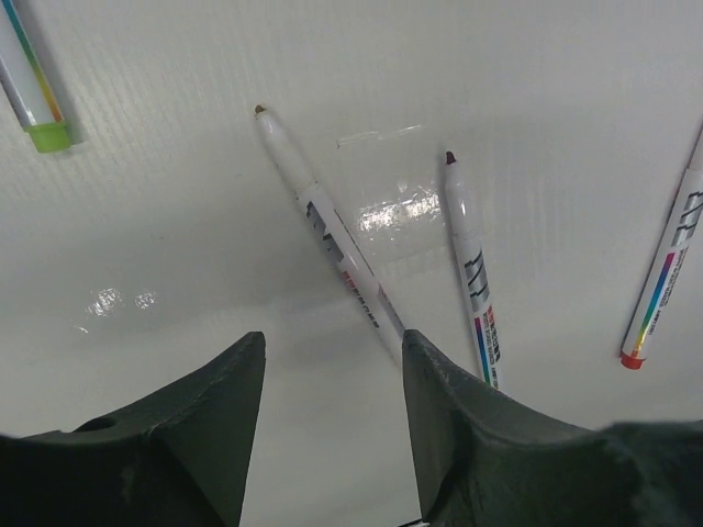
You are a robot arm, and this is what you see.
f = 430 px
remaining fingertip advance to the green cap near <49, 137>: 2.7 centimetres.
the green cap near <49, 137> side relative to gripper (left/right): Left.
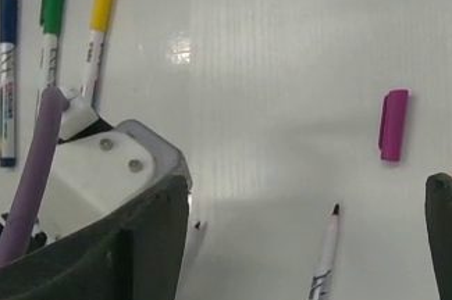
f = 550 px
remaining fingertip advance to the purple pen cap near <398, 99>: 12.8 centimetres.
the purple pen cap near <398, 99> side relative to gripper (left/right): Right.
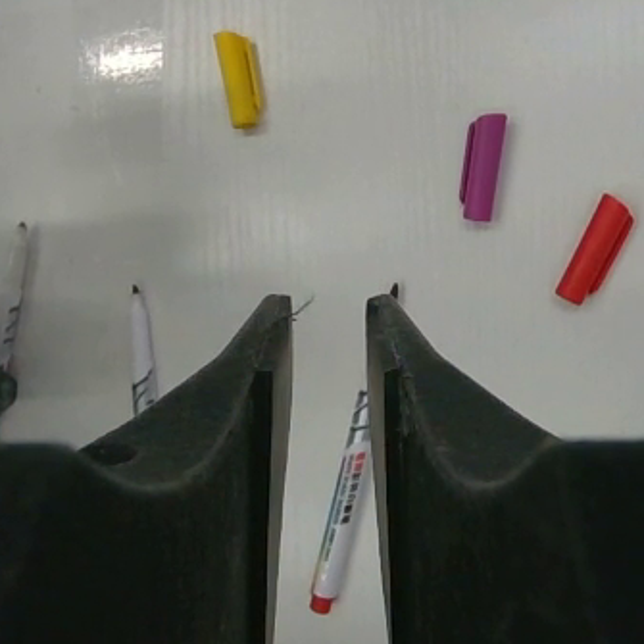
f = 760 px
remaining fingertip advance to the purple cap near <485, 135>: 12.9 centimetres.
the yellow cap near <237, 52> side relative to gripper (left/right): Left.
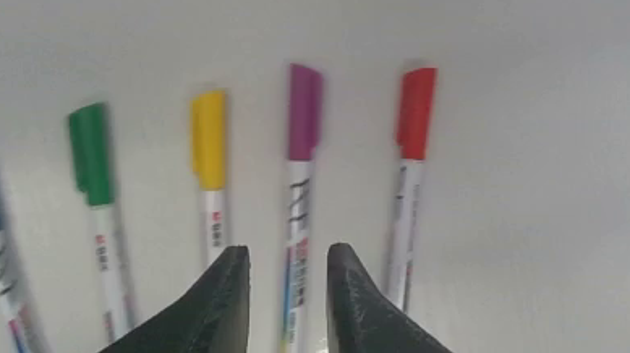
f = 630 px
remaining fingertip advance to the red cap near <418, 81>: 13.0 centimetres.
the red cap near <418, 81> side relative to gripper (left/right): Right.
